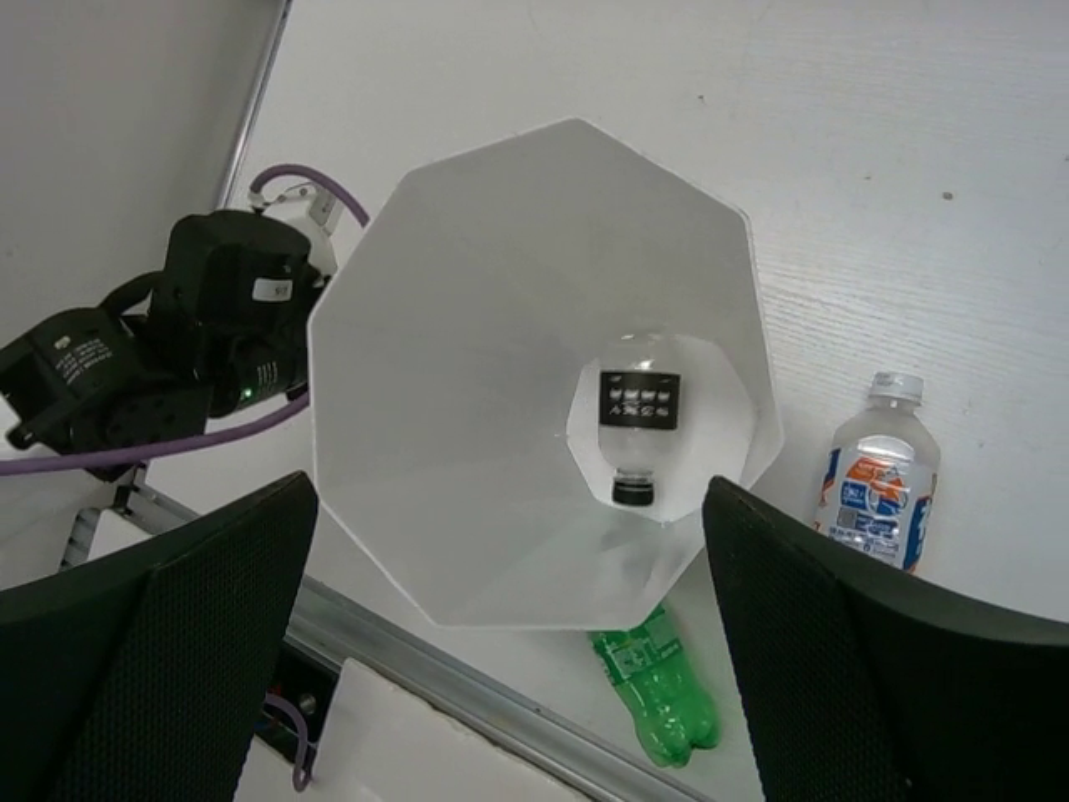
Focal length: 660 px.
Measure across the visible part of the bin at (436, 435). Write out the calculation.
Real size ≈ 20.5 cm
Edge pixels: (399, 588), (684, 182)
Apparent size = √((684 − 399)² + (588 − 182)²) = 496 px
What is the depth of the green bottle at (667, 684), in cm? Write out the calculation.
Real size ≈ 5.6 cm
Edge pixels: (626, 704), (695, 672)
Apparent size = √((695 − 626)² + (704 − 672)²) = 76 px
Distance = focal length × real size ÷ apparent size = 660 × 5.6 ÷ 76 = 48.6 cm
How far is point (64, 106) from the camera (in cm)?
65.2
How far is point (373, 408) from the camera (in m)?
0.34
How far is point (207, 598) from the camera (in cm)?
10.2
